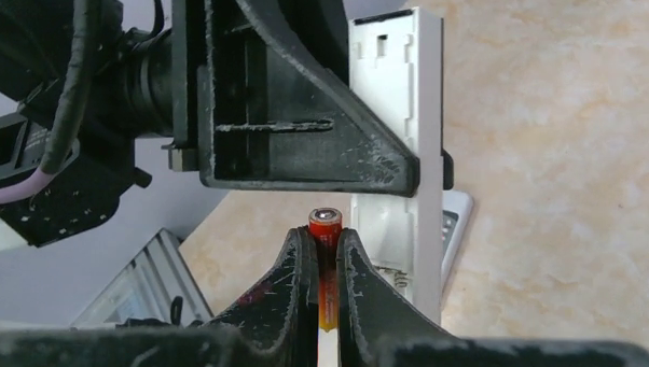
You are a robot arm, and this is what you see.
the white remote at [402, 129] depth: 15.8 centimeters
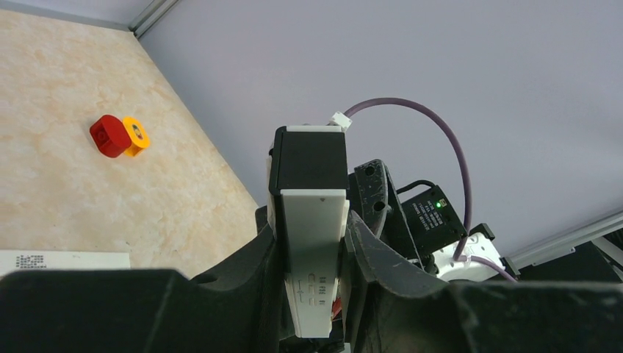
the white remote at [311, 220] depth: 9.8 centimeters
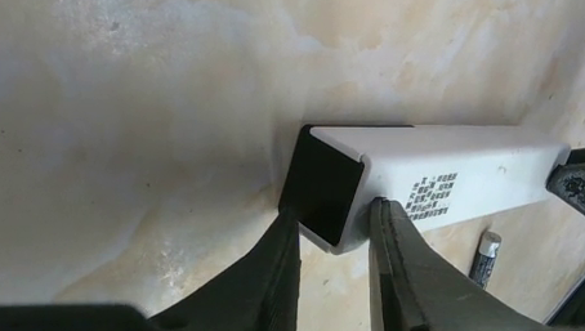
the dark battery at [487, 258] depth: 28.3 centimeters
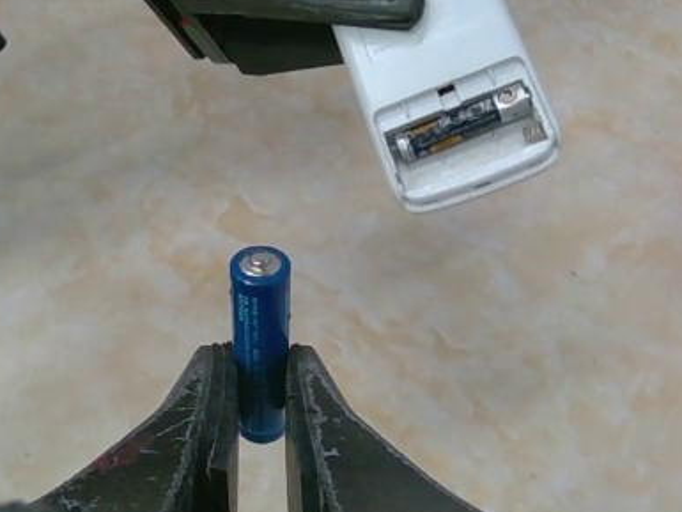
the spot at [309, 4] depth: 24.7 centimeters
